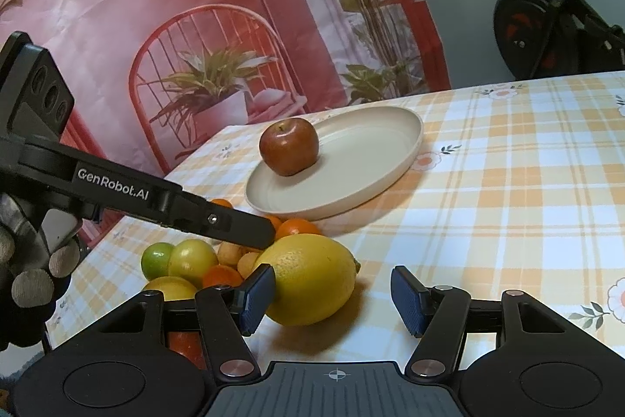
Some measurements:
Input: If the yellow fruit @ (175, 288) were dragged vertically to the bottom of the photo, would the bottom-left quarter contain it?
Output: yes
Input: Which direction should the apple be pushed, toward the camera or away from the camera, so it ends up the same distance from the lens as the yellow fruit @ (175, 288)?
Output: toward the camera
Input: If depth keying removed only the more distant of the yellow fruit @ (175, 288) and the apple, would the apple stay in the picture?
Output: no
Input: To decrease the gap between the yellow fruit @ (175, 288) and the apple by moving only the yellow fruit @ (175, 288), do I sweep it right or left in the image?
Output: right
